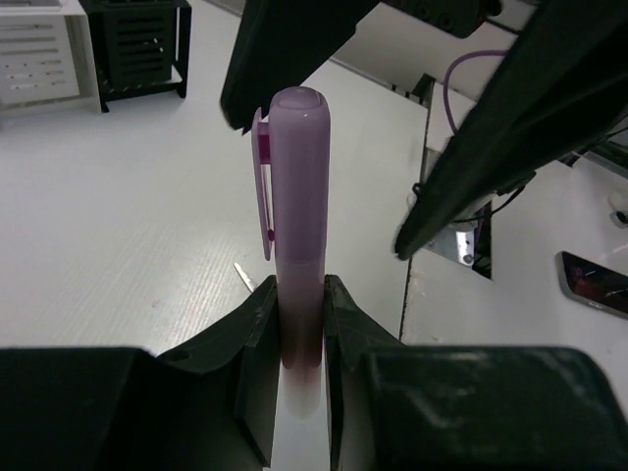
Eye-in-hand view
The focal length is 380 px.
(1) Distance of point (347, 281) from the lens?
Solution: approximately 0.459 m
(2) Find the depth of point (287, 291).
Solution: approximately 0.107 m
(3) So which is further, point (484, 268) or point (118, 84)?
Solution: point (484, 268)
